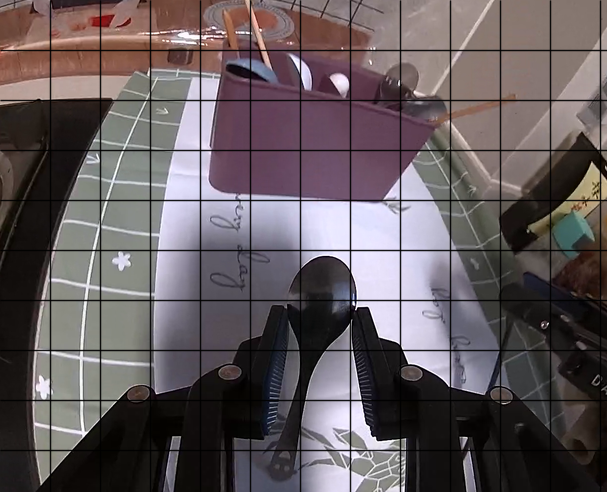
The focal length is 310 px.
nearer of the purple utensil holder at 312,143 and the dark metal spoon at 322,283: the dark metal spoon
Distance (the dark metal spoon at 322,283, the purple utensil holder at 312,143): 0.137 m
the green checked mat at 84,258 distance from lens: 0.173 m
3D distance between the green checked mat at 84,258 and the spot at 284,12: 0.349 m
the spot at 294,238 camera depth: 0.250 m
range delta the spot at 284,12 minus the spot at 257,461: 0.151 m
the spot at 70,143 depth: 0.218 m
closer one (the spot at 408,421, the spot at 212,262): the spot at 408,421
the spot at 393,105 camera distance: 0.264 m
